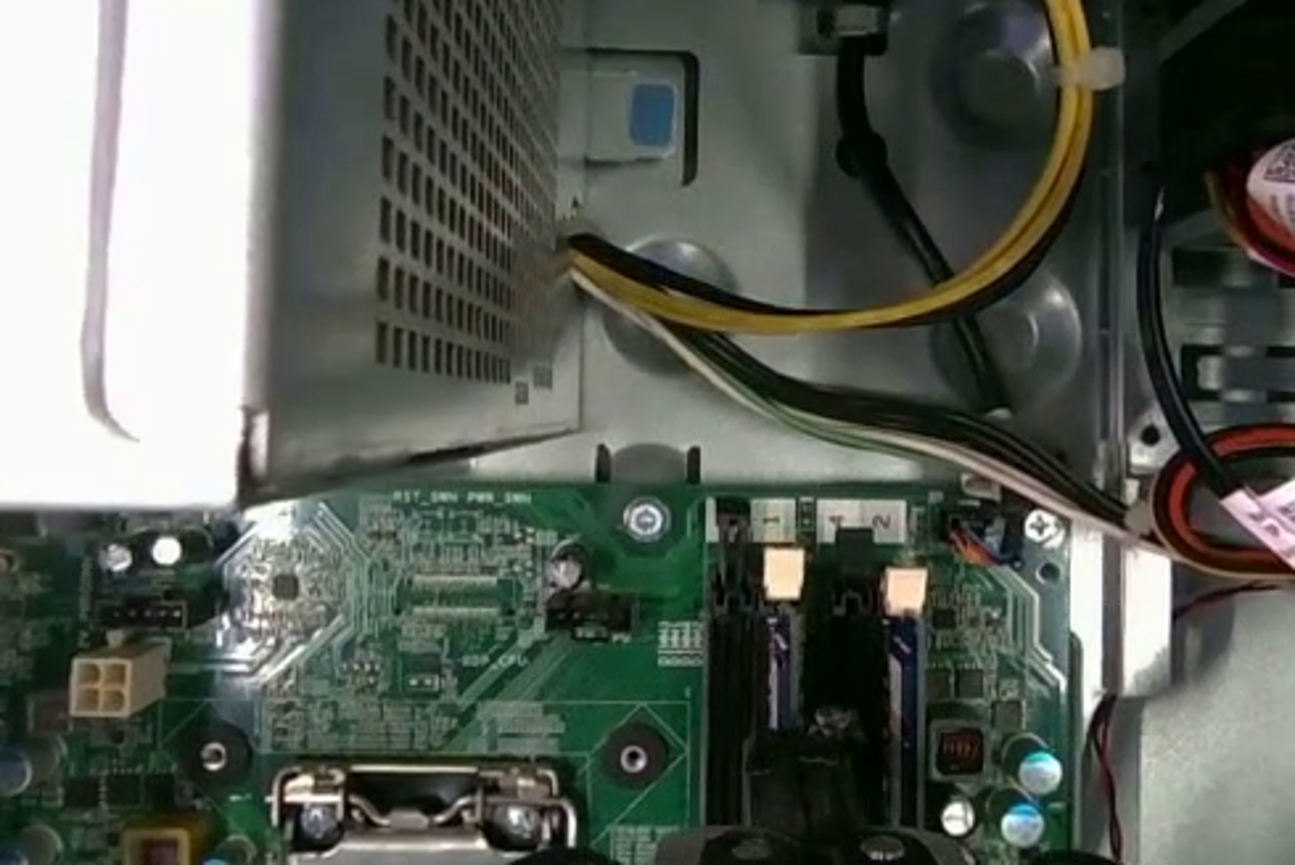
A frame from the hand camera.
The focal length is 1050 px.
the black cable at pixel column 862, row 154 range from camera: 20.4 centimeters.
